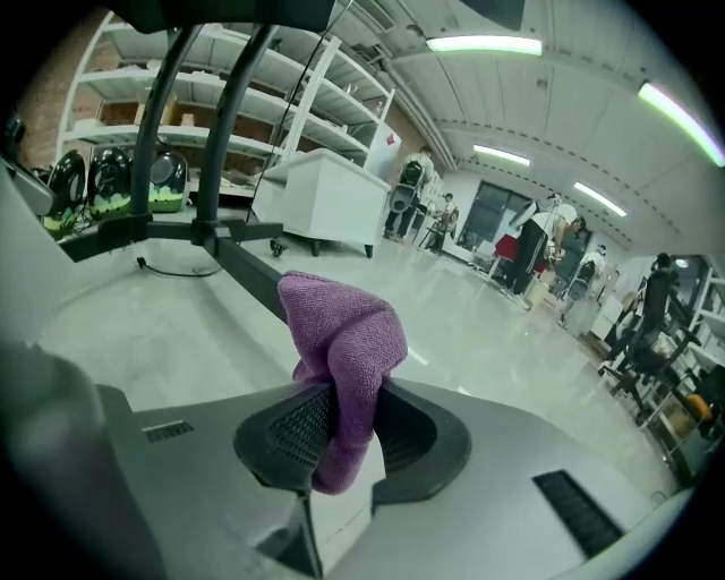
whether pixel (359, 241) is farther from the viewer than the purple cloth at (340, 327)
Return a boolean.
True
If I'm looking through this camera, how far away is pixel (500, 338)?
Pixel (500, 338) sits 58.5 cm from the camera.
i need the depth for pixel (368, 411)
The scene depth at pixel (368, 411) is 8.6 cm.
